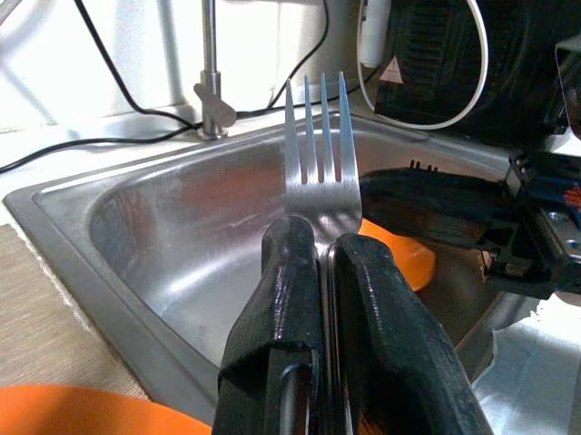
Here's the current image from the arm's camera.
Input: Which of the two, point column 90, row 198 or the fork at column 319, row 164, is further from the camera?
Output: Point column 90, row 198
Input: What is the depth value of point column 32, row 294? Roughly is fine.
Output: ~25 cm
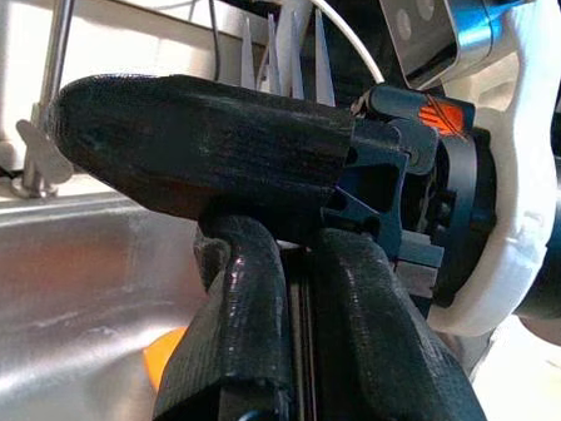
Input: Which of the two, point column 506, row 296 or point column 355, row 308, is further from the camera?
Output: Point column 506, row 296
Input: What is the depth value of the tines at column 281, row 51? Roughly is fine.
Output: ~70 cm
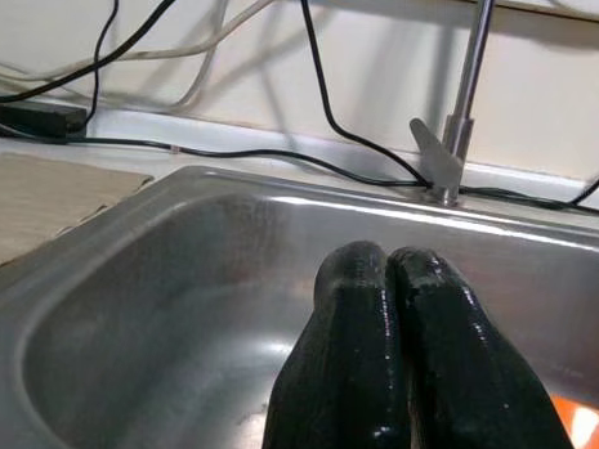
Input: Which of the two, point column 204, row 218 or point column 443, row 88, is further from the camera?
Output: Point column 443, row 88
Input: What is the depth value of point column 387, row 55? Roughly is fine.
Output: ~56 cm
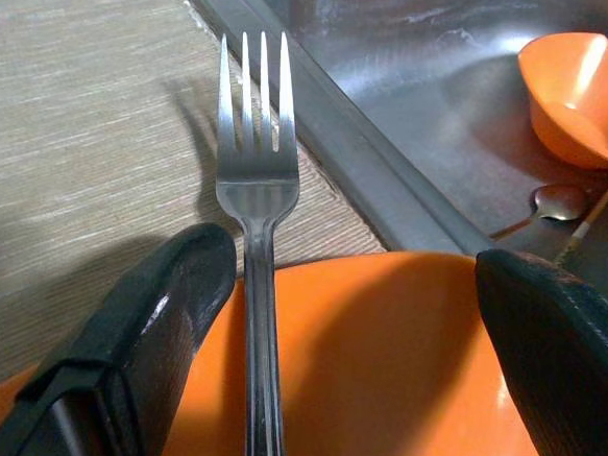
Input: Which of the two, point column 461, row 219 or the fork at column 256, row 246, is further from the camera?
Output: Point column 461, row 219
Input: What is the depth value of point column 70, row 341? Roughly is fine.
Output: ~6 cm
